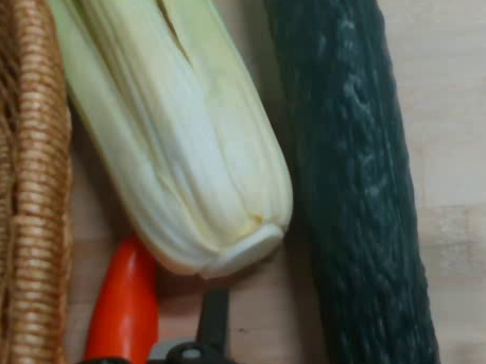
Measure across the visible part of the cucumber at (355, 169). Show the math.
Physical span ≈ 3.7 cm
Opposite edges: (298, 180), (407, 161)
Apparent span = sqrt((407 - 298)^2 + (180 - 161)^2) = 111 px
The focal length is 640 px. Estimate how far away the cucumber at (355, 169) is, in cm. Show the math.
Depth = focal length * physical span / apparent span = 640 * 3.7 / 111 = 21.3 cm
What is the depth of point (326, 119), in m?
0.216
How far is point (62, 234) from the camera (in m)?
0.180
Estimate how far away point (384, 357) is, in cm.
20.1
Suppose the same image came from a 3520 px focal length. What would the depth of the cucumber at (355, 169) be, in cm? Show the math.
Depth = focal length * physical span / apparent span = 3520 * 3.7 / 111 = 117.3 cm
